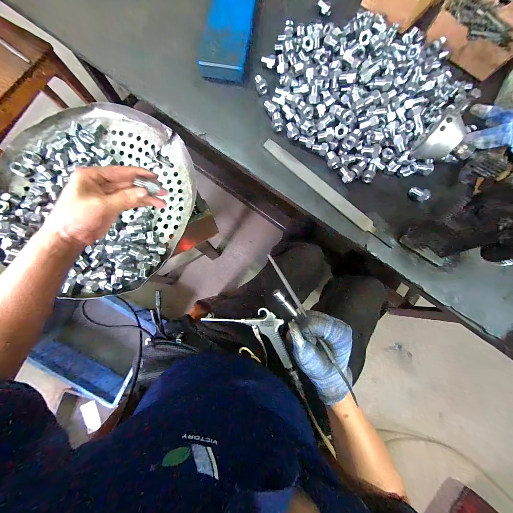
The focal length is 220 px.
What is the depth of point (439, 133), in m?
0.220
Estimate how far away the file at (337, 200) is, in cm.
40.2
